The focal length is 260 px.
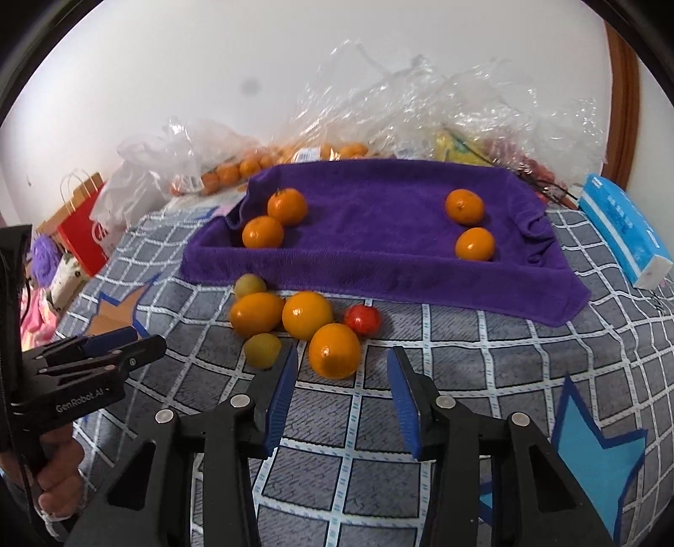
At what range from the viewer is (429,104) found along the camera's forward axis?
30.1 cm

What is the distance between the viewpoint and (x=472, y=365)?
14.6 centimetres

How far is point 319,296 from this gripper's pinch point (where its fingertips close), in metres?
0.06

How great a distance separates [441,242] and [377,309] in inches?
4.16

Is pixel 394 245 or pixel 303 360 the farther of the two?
pixel 394 245

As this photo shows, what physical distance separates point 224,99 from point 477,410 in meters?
0.62

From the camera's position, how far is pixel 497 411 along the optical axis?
0.397 ft

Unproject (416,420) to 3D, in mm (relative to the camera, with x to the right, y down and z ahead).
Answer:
(22, 40, 68)

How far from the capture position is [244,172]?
1.358 ft

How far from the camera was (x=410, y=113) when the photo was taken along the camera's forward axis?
1.058 ft

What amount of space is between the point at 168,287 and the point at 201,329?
7.8cm

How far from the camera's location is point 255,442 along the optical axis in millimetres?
60

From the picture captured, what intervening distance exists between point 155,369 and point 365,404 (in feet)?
0.55

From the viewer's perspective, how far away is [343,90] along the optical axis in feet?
1.08

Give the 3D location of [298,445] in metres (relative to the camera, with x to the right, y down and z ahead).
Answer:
(-0.024, 0.090, 0.125)

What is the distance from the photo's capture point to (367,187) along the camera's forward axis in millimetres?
323

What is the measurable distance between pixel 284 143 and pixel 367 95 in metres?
0.17

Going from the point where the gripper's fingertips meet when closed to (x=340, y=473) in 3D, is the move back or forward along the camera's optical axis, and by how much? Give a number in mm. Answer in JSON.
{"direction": "back", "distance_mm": 18}

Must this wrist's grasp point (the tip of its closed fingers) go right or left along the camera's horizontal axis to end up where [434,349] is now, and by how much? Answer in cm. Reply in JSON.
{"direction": "right", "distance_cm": 5.9}

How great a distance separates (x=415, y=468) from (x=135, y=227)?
52.4cm

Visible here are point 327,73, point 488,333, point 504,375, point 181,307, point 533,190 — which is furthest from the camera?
point 327,73

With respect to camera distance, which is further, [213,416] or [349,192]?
[349,192]

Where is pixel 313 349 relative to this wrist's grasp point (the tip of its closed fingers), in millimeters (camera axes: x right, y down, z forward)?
(-18, 1, 21)

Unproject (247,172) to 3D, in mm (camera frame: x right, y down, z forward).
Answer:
(-169, -205, 415)

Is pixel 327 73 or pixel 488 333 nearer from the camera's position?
pixel 488 333

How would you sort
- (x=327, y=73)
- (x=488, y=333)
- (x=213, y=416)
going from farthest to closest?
(x=327, y=73) > (x=488, y=333) > (x=213, y=416)

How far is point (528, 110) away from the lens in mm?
303
